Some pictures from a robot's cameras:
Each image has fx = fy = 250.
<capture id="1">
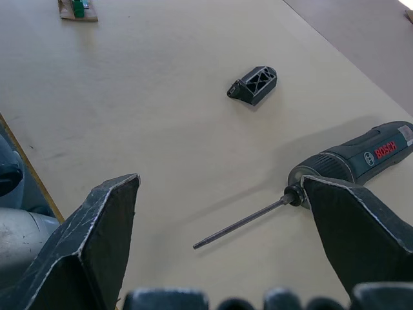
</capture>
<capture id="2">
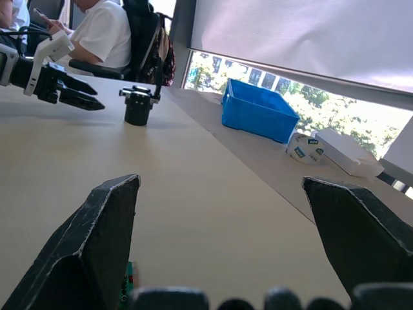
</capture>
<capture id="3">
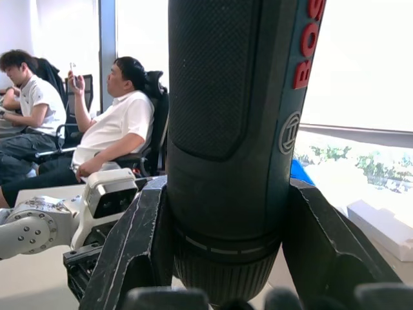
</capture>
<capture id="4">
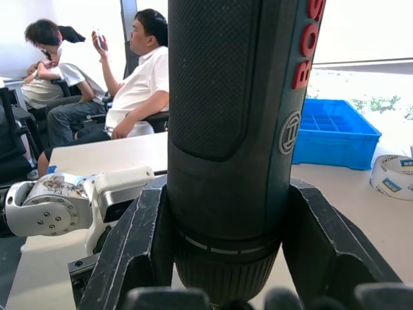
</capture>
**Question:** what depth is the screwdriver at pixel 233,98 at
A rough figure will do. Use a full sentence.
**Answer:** The screwdriver at pixel 233,98 sits 0.06 meters from the camera.

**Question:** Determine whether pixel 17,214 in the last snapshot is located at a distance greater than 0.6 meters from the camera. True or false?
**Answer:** False

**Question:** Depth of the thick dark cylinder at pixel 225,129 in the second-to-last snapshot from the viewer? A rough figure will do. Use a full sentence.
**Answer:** Relative to the camera, the thick dark cylinder at pixel 225,129 in the second-to-last snapshot sits at a depth of 0.06 meters.

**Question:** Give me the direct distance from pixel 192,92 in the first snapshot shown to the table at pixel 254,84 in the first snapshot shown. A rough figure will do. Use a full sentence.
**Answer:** The real-world distance between pixel 192,92 in the first snapshot shown and the table at pixel 254,84 in the first snapshot shown is approximately 0.06 meters.

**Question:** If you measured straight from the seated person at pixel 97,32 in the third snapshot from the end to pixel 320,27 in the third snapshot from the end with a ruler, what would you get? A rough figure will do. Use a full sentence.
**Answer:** The distance separating the seated person at pixel 97,32 in the third snapshot from the end and pixel 320,27 in the third snapshot from the end is roughly 0.94 meters.

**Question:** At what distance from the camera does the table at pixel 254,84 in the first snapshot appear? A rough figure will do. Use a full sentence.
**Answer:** From where the picture was taken, the table at pixel 254,84 in the first snapshot is about 0.23 meters away.

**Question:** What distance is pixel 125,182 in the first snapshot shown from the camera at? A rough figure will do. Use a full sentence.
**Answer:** The camera sees pixel 125,182 in the first snapshot shown at a depth of 0.09 meters.

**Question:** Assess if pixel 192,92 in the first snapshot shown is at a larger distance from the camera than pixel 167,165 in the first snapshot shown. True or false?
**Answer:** True

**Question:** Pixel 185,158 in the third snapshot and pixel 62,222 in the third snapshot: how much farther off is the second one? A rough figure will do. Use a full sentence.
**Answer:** The depth of pixel 62,222 in the third snapshot minus the depth of pixel 185,158 in the third snapshot comes out to 0.25 meters.

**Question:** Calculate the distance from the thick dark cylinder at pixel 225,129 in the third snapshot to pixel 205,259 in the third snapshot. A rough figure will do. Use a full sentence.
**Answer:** Taking depth into account, the thick dark cylinder at pixel 225,129 in the third snapshot and pixel 205,259 in the third snapshot are 0.04 meters apart.

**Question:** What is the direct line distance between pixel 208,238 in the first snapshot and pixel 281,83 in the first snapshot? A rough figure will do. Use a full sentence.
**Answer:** distance from pixel 208,238 in the first snapshot to pixel 281,83 in the first snapshot is roughly 0.18 meters

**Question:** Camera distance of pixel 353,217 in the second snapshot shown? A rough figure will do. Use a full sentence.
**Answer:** From where the picture was taken, pixel 353,217 in the second snapshot shown is about 0.07 meters away.

